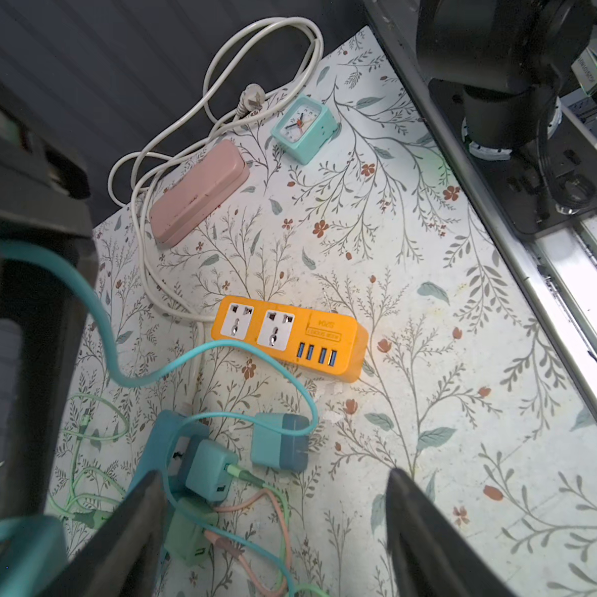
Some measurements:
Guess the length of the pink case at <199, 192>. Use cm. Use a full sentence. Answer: Lengthwise, the pink case at <199, 192> comes in at around 16.5 cm.
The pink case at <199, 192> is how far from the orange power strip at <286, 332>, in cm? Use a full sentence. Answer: The distance from the orange power strip at <286, 332> to the pink case at <199, 192> is 25.3 cm.
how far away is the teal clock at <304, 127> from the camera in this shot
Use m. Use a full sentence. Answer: The distance from the camera to the teal clock at <304, 127> is 0.409 m.
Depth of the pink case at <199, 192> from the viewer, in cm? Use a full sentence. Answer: Looking through the camera, the pink case at <199, 192> is about 47.0 cm away.
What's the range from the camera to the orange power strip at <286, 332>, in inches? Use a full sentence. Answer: Looking through the camera, the orange power strip at <286, 332> is about 12.4 in away.
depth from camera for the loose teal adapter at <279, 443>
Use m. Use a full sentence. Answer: From the viewpoint of this photo, the loose teal adapter at <279, 443> is 0.284 m away.
